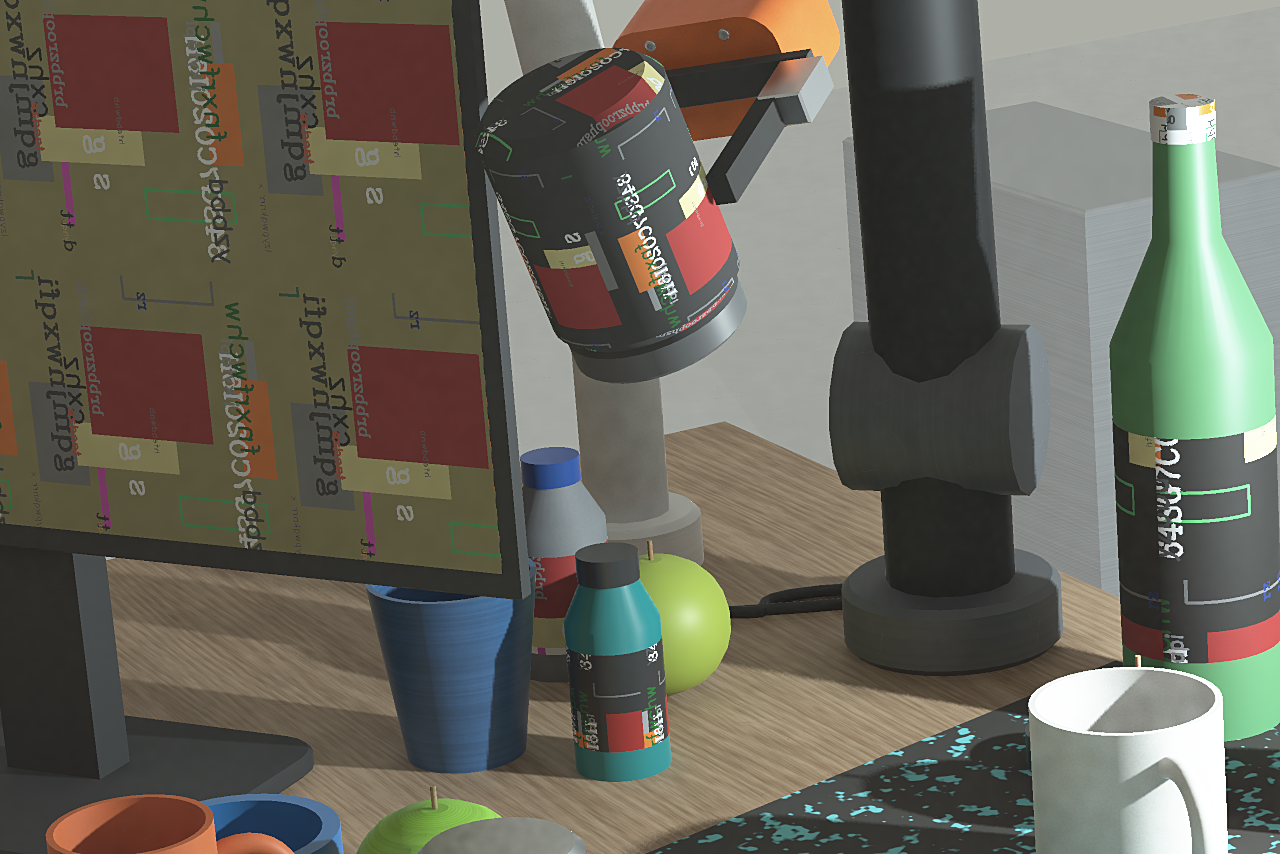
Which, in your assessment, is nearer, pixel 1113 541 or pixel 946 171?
pixel 946 171

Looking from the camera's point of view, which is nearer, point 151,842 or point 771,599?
point 151,842

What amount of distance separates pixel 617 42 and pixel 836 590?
21.98 inches

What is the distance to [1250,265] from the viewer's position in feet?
13.173

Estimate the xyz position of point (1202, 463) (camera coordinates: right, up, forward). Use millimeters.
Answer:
(260, -17, 1860)

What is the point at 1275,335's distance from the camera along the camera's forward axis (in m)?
4.049

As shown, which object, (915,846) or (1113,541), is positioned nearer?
(915,846)

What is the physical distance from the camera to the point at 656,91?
1.528m

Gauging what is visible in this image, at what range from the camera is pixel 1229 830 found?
5.895 ft

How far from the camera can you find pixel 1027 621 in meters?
2.014

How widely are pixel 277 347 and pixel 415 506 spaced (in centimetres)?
9.5

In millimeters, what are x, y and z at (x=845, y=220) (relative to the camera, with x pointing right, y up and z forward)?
(309, 311, 6060)

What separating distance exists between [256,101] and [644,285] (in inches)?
11.62

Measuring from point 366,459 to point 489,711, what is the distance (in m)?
0.186

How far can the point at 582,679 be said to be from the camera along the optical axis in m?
1.901

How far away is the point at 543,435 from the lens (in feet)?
16.702

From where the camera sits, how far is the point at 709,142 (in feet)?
21.805
